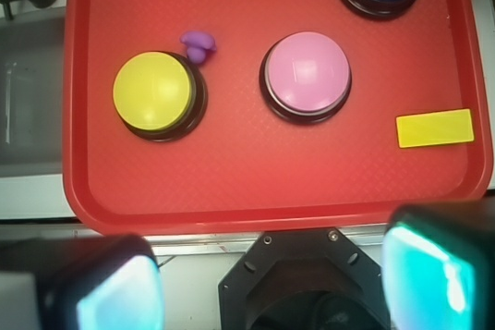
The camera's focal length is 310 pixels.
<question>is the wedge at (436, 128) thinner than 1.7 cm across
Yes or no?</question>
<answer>No.</answer>
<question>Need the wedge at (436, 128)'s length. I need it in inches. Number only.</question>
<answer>3</answer>
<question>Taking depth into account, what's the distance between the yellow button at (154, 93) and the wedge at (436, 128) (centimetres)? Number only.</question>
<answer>26</answer>
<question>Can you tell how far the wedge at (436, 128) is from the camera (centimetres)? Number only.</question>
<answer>28</answer>
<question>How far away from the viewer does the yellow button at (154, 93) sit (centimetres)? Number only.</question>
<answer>26</answer>
